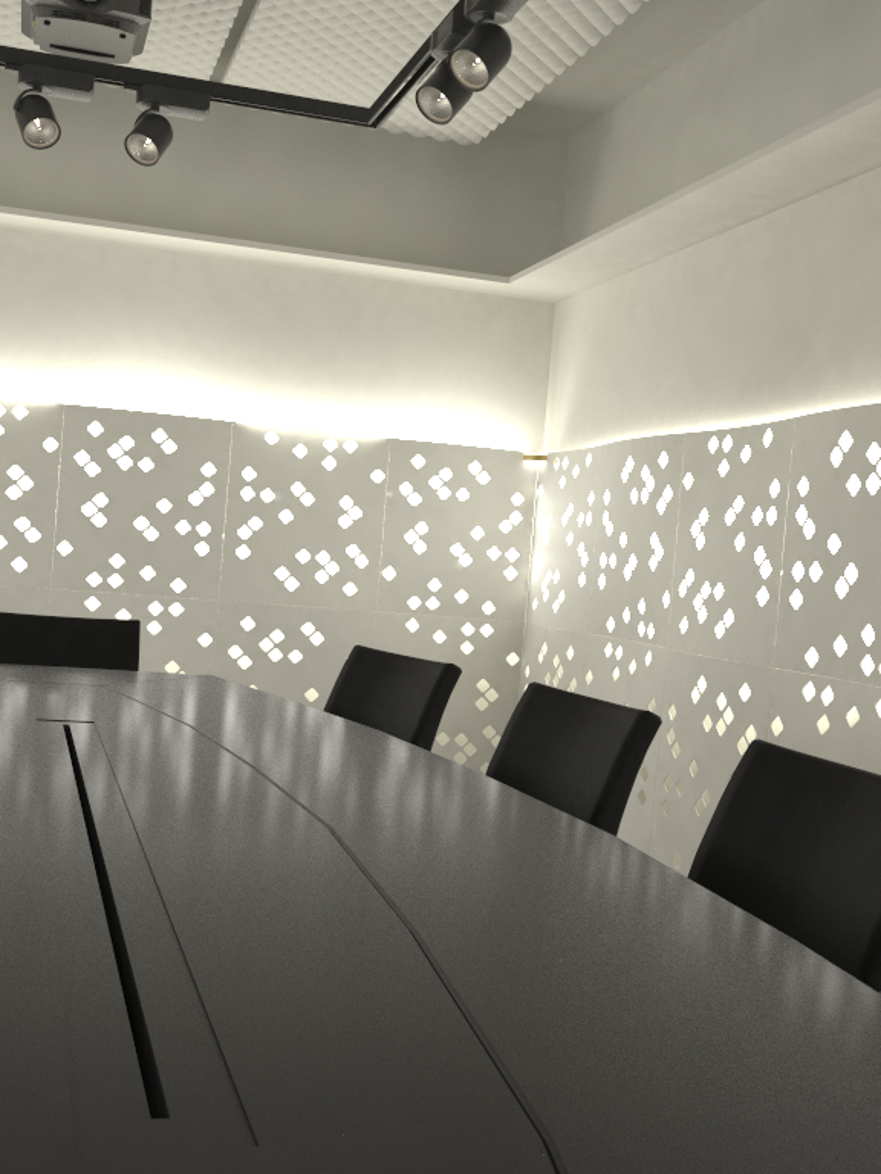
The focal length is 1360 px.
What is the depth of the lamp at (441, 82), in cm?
281.1
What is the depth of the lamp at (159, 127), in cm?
334.8
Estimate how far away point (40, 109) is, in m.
3.201
